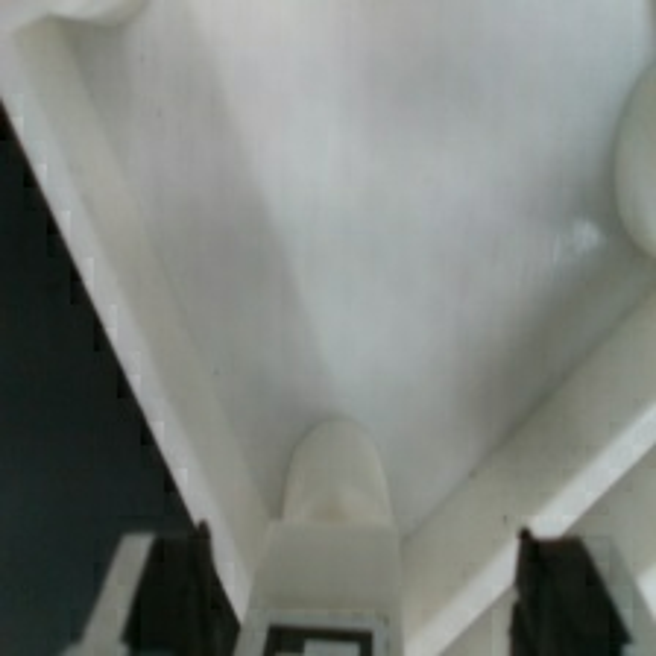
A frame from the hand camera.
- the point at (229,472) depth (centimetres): 13.7
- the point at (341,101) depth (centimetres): 13.1
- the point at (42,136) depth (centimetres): 11.4
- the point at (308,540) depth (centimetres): 8.0
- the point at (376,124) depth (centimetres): 13.2
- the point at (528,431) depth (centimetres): 14.8
